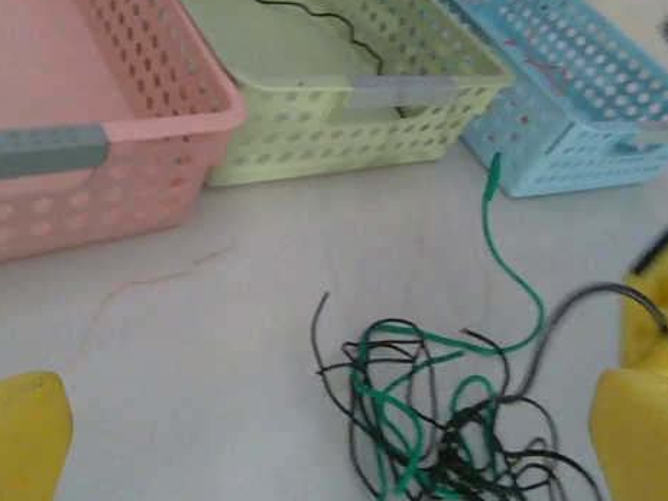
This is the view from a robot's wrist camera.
Hey, is the pink basket at (48, 109) within 0.2 m of your fingertips right now? Answer: no
Is the pale green basket at (324, 116) positioned less than 0.48 m from the arm's fingertips? Answer: yes
Which direction, left or right, aligns the end effector with the blue basket at (613, 124)? Answer: right
What advance is still needed to bring the fingertips level with the blue basket at (613, 124), in meters? Answer: ~0.292 m
